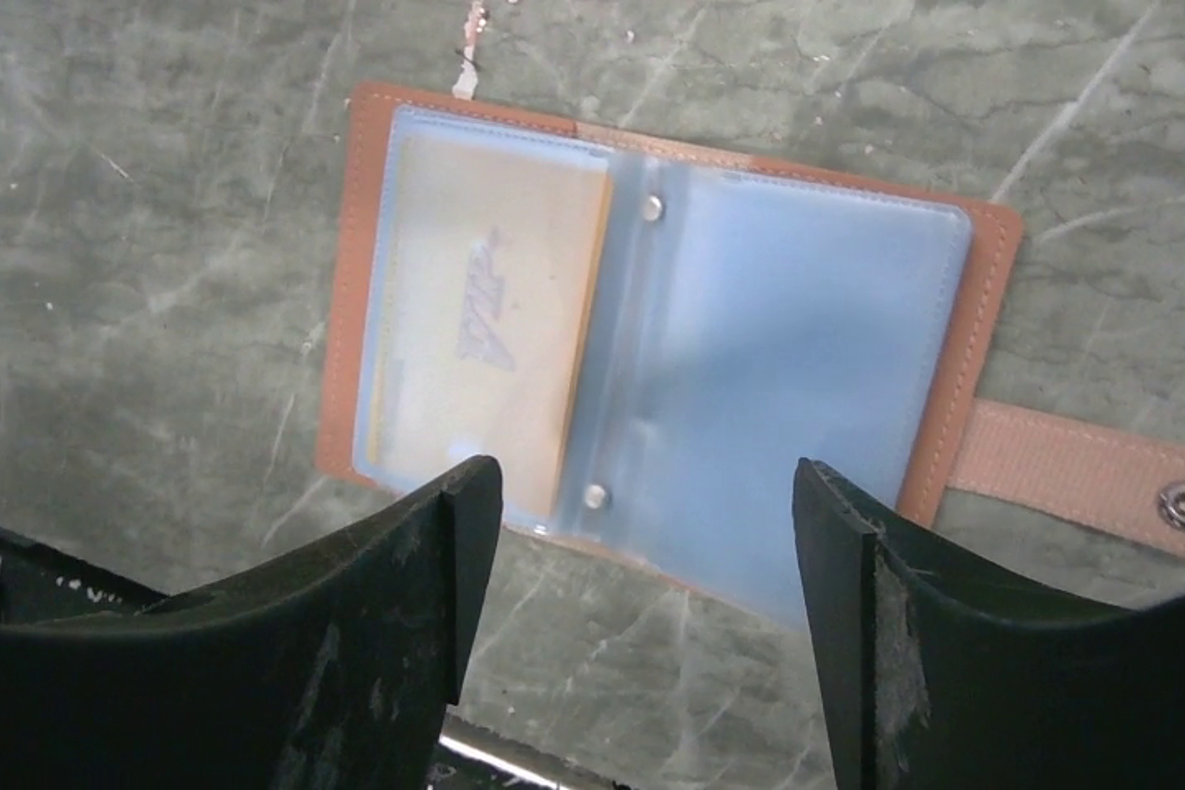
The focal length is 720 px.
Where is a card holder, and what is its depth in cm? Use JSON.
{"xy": [642, 313], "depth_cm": 16.8}
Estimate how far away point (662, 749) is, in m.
0.195
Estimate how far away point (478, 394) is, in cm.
18.3
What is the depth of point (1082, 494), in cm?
15.8
